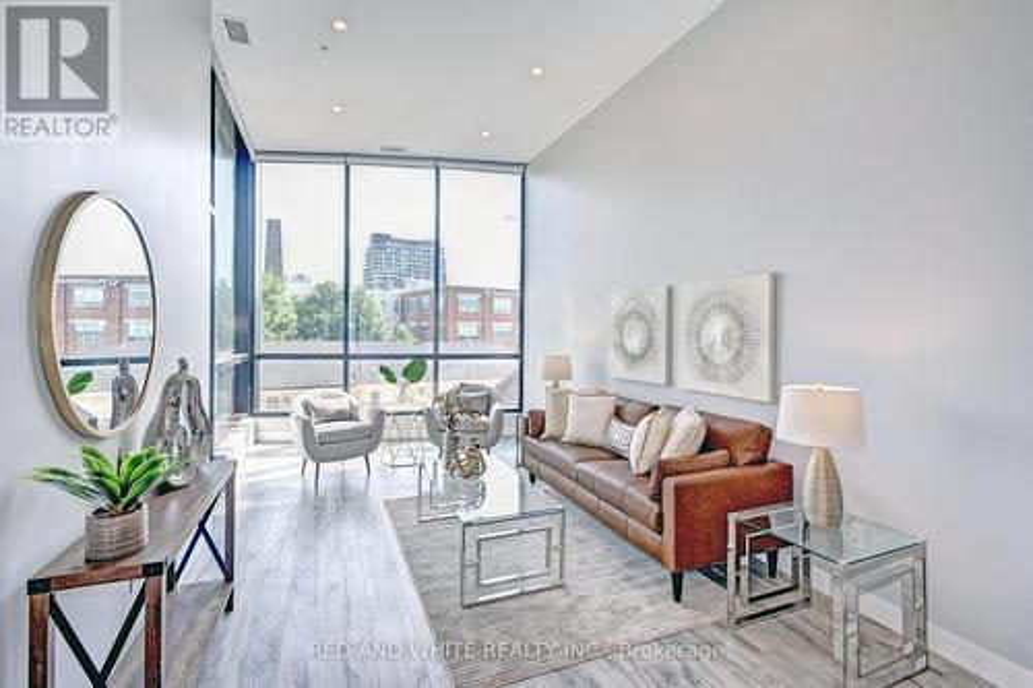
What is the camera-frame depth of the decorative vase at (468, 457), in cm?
369.6
